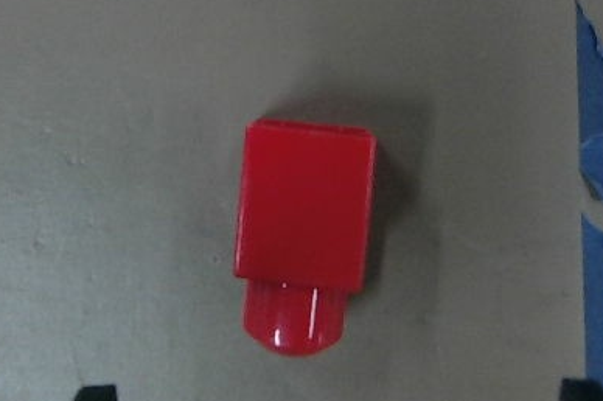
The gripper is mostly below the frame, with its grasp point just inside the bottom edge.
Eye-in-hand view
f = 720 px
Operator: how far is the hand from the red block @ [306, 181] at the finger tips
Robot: 4.9 cm
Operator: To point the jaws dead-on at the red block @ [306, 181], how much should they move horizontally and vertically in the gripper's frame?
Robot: left 0.6 cm, then up 4.6 cm
